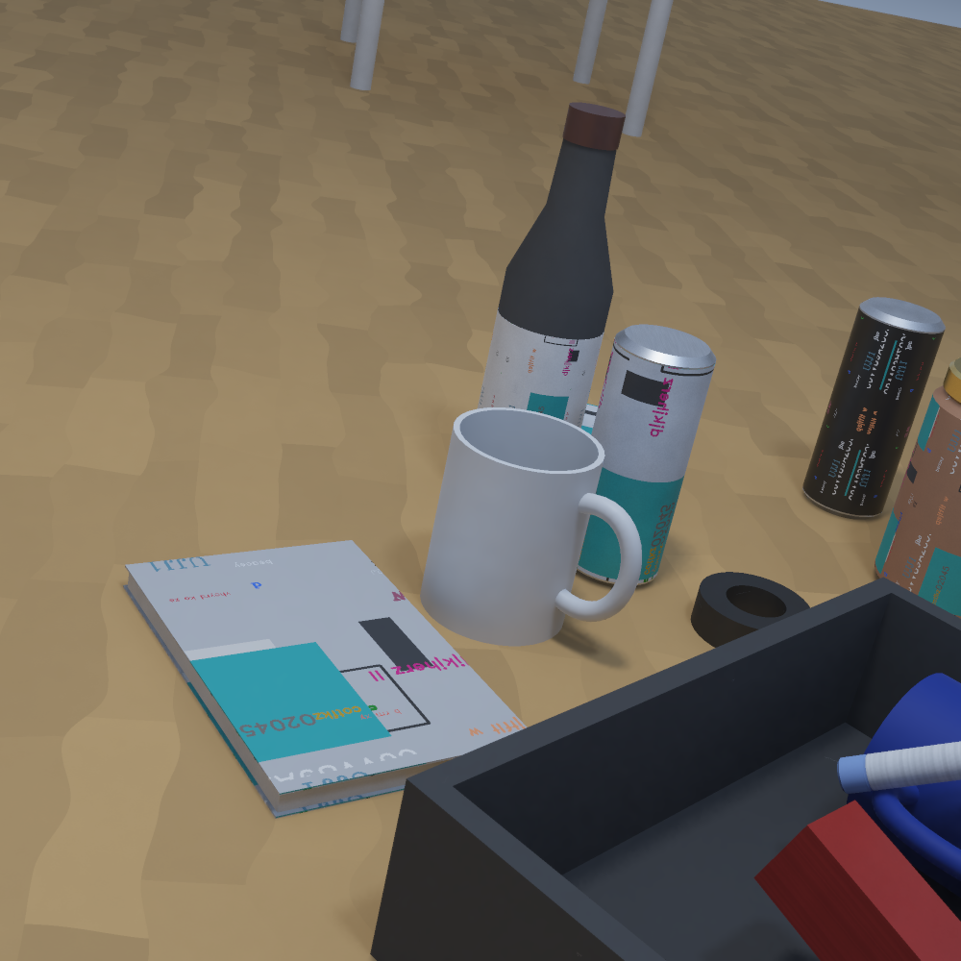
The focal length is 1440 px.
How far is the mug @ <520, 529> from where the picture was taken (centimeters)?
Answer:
Close to 66.8 cm.
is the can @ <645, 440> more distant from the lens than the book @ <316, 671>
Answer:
Yes
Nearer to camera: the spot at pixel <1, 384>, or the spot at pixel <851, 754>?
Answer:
The spot at pixel <851, 754> is closest.
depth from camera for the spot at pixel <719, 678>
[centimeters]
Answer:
Somewhere near 56.8 cm.
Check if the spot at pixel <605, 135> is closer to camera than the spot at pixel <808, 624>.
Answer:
No
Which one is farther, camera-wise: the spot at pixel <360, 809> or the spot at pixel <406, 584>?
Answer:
That's the spot at pixel <406, 584>.
